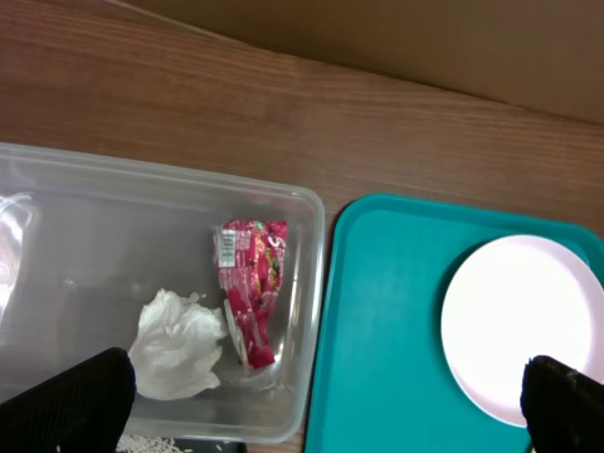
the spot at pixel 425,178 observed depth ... 435 millimeters
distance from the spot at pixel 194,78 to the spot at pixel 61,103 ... 133 millimeters
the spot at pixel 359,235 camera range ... 418 millimeters
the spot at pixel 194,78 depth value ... 437 millimeters
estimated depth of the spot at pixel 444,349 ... 392 millimeters
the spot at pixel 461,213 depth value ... 419 millimeters
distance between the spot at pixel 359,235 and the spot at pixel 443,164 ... 126 millimeters
